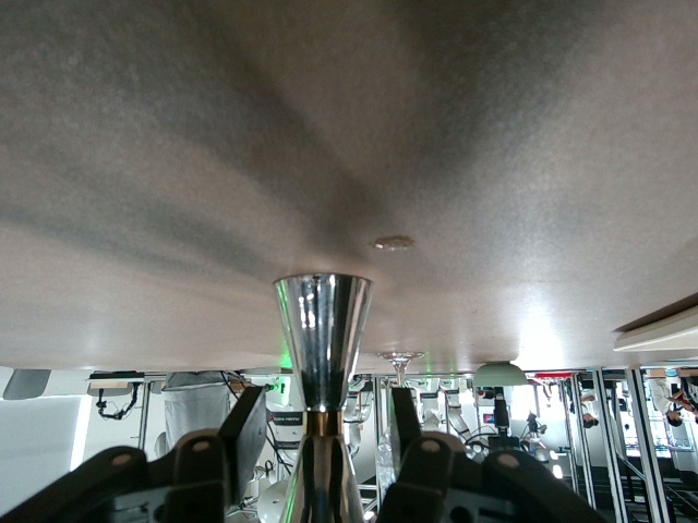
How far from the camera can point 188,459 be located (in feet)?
0.363

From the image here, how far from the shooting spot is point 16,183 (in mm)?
81

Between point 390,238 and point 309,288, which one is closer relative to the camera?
point 390,238

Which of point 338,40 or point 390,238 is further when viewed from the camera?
point 390,238

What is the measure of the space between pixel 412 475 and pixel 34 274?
0.138 meters

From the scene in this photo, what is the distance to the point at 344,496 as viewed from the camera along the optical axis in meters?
0.140

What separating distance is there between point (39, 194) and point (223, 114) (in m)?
0.051

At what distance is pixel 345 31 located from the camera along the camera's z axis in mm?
48

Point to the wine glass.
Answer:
(399, 362)

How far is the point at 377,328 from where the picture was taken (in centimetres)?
31.4

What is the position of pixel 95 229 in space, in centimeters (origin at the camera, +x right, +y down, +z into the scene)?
(-6.4, -0.9, 10.4)

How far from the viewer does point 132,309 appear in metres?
0.211

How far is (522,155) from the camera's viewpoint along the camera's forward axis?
0.248ft

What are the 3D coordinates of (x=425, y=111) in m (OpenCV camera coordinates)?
(0.011, -0.023, 0.063)

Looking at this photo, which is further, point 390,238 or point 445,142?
point 390,238

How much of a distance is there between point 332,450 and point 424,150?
114mm

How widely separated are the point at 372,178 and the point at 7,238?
0.098 metres

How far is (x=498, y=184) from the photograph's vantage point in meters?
0.087
